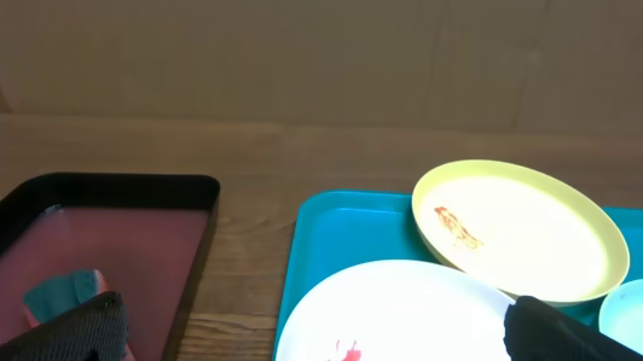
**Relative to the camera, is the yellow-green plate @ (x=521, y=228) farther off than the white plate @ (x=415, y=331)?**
Yes

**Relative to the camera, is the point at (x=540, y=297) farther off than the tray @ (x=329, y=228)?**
No

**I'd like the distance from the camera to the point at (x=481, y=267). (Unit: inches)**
The camera is 13.5 in from the point at (x=481, y=267).

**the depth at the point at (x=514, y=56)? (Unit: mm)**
The depth is 571 mm.

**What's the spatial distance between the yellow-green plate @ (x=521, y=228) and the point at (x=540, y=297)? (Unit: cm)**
approx 9.7 cm

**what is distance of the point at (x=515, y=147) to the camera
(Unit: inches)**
Roughly 22.4 in from the viewpoint.

